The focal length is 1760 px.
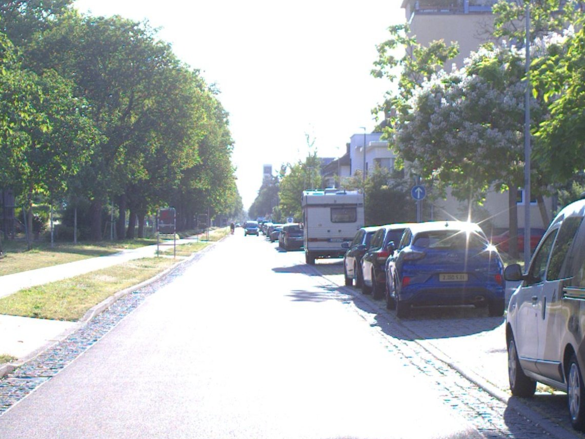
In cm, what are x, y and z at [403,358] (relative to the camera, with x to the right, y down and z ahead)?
(131, 164, 2076)

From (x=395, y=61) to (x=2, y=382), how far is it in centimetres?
4298

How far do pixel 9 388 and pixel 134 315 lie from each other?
501 inches

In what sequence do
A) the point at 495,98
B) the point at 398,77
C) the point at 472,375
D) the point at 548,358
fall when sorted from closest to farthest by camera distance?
the point at 548,358
the point at 472,375
the point at 495,98
the point at 398,77

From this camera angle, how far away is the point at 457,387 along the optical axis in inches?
681

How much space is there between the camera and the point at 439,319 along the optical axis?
92.4 feet

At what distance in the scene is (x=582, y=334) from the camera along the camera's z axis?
13.1 meters

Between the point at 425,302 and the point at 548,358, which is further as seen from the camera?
the point at 425,302

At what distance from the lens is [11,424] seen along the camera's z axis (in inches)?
540

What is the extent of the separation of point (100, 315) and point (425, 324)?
5450 mm

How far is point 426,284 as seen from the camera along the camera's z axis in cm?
2806

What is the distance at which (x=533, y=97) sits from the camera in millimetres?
46612

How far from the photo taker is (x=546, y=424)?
13955 millimetres

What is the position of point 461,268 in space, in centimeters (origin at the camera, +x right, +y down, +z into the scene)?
(269, 77, 2795)

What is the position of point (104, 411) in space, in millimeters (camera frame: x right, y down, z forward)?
(-1555, 1581, 14514)

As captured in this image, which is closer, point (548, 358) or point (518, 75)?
point (548, 358)

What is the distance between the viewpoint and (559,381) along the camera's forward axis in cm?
1444

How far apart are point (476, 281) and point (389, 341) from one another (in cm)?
463

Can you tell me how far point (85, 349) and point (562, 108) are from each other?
86.0 ft

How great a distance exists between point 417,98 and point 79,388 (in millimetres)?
33839

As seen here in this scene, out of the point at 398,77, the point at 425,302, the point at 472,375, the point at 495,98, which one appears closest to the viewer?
the point at 472,375

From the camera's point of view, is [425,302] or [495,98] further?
[495,98]

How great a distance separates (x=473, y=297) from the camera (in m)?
28.0
